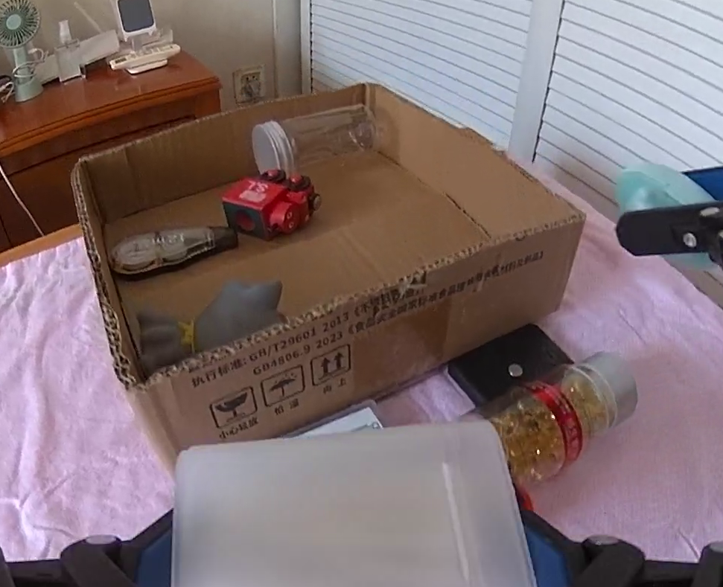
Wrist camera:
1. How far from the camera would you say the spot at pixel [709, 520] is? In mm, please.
230 mm or so.
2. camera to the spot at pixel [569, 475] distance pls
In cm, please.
Roughly 25.5 cm from the viewpoint.
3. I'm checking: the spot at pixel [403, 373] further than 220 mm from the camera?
yes
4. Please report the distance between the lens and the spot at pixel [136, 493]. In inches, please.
It's 9.6 in away.
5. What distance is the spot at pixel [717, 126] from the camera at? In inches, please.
It's roughly 18.9 in from the lens.
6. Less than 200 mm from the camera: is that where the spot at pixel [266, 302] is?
no
